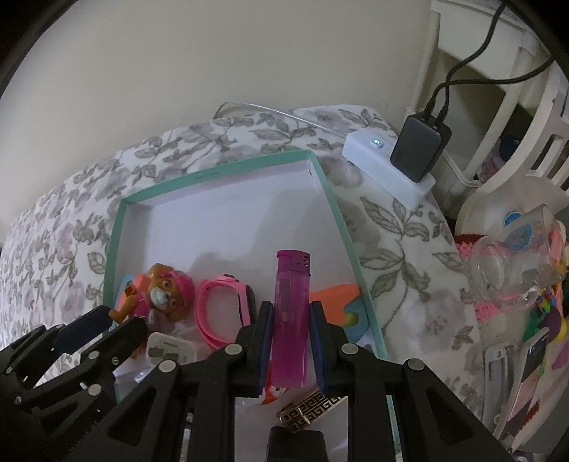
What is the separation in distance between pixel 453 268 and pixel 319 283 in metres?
0.15

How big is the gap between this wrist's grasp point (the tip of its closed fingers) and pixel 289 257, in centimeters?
3.2

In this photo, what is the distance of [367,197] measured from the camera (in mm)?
226

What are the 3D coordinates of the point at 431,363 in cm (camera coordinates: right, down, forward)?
(12.9, 10.2, 14.6)

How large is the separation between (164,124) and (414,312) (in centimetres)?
48.2

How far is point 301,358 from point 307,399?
50 mm

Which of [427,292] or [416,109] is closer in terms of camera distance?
[427,292]

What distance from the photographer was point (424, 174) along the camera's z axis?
0.600 feet

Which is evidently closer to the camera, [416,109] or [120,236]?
[120,236]

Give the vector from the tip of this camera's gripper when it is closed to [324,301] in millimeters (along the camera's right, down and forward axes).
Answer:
(25, 1, 26)

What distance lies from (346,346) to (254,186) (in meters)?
0.19

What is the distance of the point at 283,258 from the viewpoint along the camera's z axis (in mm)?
130

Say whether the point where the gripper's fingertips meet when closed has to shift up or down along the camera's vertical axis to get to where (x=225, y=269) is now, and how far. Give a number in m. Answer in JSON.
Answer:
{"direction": "up", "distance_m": 0.020}

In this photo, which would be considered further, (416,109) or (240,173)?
(416,109)

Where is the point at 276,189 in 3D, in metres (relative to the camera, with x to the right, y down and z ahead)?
(-0.013, -0.065, 0.227)

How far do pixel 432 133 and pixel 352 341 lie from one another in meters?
0.19

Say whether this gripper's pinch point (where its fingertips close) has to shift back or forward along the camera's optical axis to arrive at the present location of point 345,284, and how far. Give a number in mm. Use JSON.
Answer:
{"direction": "forward", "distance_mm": 36}

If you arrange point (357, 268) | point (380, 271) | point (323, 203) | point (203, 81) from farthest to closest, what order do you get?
point (203, 81)
point (323, 203)
point (380, 271)
point (357, 268)

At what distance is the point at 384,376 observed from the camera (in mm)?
65

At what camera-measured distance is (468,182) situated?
22.9 centimetres

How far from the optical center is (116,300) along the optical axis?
0.520 ft

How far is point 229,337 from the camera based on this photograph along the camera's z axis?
163mm

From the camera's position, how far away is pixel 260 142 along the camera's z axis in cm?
26.9

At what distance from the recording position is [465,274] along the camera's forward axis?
0.18 metres

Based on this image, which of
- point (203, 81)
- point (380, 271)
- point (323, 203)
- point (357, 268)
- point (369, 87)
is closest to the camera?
point (357, 268)

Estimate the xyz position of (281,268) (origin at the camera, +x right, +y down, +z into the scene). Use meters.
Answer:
(-0.004, 0.010, 0.127)

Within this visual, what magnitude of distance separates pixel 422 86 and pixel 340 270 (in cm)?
40.1
